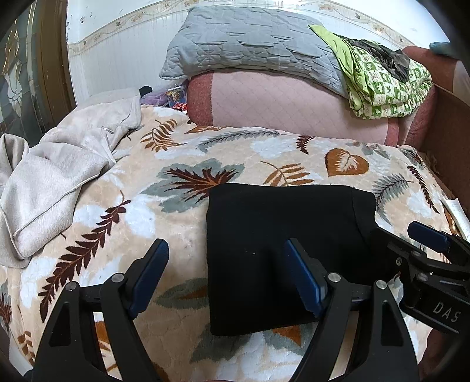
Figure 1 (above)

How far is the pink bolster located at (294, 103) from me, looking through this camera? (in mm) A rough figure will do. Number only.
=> 465
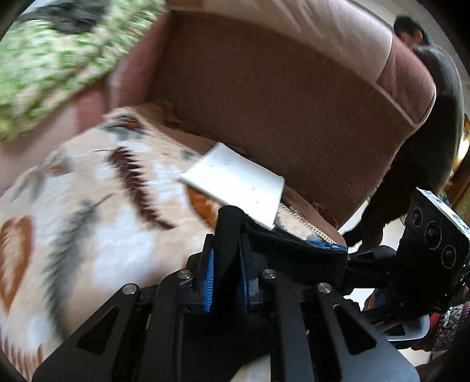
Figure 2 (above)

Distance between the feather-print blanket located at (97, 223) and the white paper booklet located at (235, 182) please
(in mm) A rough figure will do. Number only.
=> 272
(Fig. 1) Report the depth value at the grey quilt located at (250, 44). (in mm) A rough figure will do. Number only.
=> 388
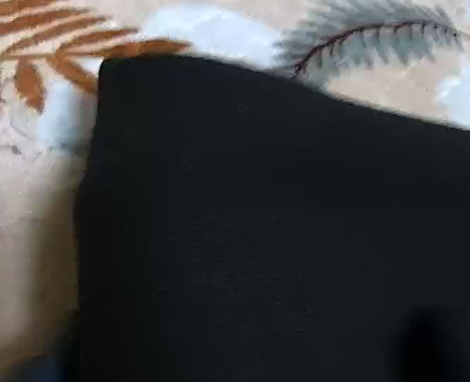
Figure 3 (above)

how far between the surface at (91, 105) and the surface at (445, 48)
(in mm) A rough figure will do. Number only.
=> 247
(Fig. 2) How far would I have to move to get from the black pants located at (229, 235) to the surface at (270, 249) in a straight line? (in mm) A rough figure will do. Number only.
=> 34
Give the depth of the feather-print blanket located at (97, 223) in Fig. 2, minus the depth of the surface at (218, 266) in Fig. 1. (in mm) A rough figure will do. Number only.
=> 75
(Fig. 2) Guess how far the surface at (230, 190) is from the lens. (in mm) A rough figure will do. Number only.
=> 354
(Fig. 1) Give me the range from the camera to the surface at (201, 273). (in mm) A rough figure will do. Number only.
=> 176
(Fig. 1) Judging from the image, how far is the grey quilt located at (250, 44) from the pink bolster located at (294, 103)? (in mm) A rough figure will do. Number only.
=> 221
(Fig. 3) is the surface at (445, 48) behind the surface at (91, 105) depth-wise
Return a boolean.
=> true
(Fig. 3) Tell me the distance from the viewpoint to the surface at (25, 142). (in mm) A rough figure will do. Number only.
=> 132
